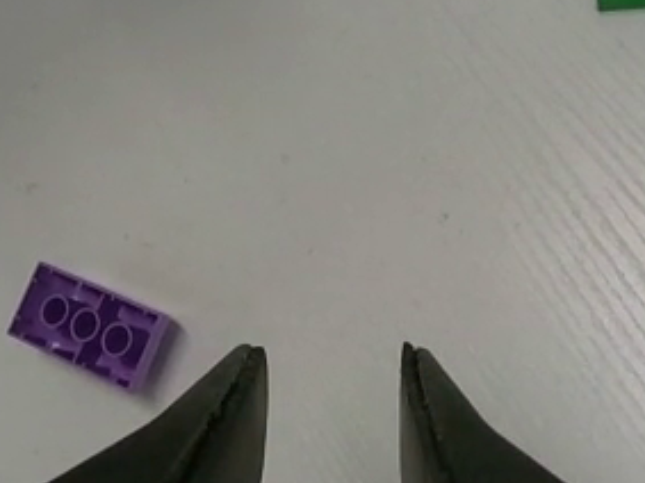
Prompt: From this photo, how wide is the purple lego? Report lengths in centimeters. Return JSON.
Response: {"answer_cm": 3.0}

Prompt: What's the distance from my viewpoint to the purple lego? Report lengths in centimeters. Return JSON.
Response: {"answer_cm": 34.3}

